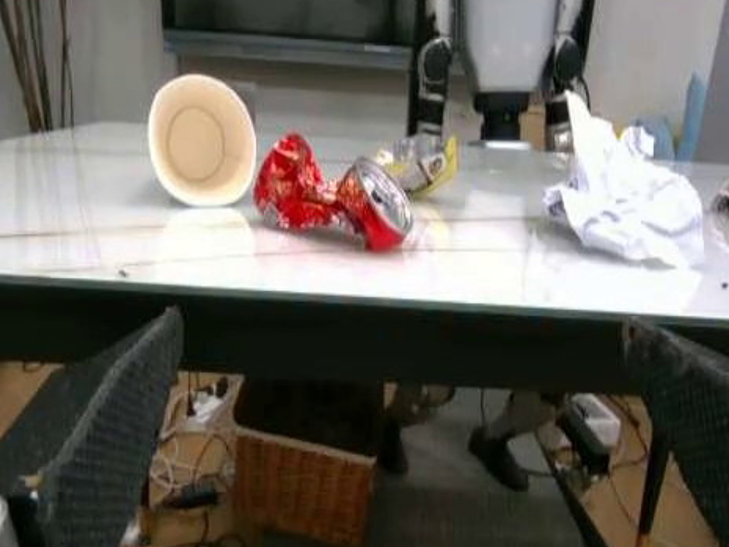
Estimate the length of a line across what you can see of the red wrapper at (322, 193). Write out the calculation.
Physical size: about 12.3 cm
Opposite edges: (260, 170), (408, 226)
Size in the image = sqrt((408 - 260)^2 + (226 - 170)^2) = 158 px
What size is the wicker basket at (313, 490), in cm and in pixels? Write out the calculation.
Physical size: about 29.0 cm
Opposite edges: (236, 473), (368, 503)
Size in the image = sqrt((368 - 236)^2 + (503 - 473)^2) = 135 px
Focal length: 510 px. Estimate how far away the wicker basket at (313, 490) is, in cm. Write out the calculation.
Depth = focal length * physical size / size in the image = 510 * 29.0 / 135 = 109.6 cm
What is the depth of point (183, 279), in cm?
30.0
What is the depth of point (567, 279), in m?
0.340
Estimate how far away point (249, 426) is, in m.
1.069
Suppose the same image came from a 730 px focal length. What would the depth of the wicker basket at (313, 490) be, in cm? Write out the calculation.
Depth = focal length * physical size / size in the image = 730 * 29.0 / 135 = 156.8 cm
